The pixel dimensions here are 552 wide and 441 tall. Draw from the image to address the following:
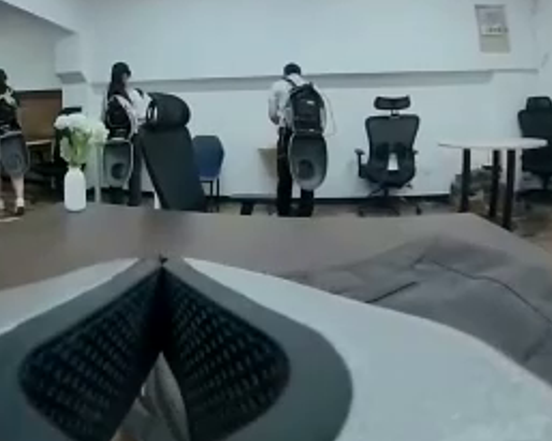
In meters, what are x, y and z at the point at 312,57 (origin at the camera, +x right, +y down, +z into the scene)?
(0.470, -1.676, 3.254)

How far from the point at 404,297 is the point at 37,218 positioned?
2.632 ft

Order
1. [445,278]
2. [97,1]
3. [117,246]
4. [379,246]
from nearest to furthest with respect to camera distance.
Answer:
[445,278] → [117,246] → [379,246] → [97,1]

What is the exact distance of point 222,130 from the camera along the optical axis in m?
3.523

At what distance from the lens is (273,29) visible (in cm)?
313.8

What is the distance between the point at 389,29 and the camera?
3187mm

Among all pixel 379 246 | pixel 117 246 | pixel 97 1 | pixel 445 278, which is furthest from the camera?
pixel 97 1

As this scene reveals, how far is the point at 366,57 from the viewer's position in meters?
3.274

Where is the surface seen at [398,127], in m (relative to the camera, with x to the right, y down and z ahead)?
(1.165, -0.785, 3.041)

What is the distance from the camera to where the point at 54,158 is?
323.3 cm

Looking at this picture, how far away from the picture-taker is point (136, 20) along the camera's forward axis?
3.005 meters

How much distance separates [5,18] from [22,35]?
0.485 metres

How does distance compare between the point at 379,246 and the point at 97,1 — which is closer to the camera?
the point at 379,246

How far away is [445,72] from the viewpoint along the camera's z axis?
3.392m

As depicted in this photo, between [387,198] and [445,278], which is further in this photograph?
[387,198]

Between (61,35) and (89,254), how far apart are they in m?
3.893

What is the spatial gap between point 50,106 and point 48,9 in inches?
55.58

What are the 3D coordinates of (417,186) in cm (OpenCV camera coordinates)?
(157.9, -31.1, 376.3)

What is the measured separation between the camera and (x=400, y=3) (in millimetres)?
3100

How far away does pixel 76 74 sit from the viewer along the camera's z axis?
3.079m

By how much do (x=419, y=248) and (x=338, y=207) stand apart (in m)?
3.153

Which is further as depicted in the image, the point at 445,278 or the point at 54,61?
the point at 54,61

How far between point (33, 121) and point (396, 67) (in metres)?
4.554
